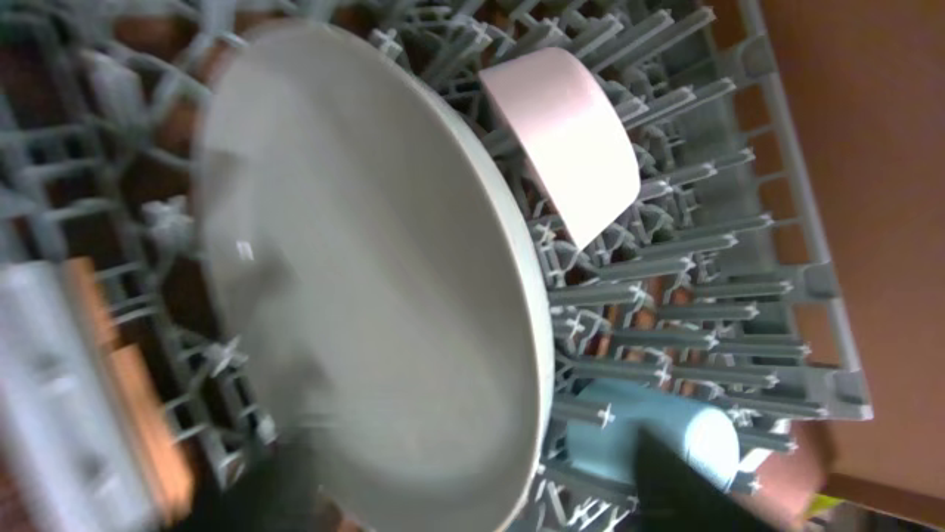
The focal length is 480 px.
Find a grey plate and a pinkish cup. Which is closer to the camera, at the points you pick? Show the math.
Grey plate: at (371, 266), depth ≈ 18.3 cm
Pinkish cup: at (569, 135), depth ≈ 23.2 cm
Depths: 18.3 < 23.2
Closer: grey plate
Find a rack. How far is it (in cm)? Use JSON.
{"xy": [768, 222], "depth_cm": 36.1}
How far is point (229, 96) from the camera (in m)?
0.18
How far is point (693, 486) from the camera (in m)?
0.07
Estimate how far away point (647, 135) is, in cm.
41.8
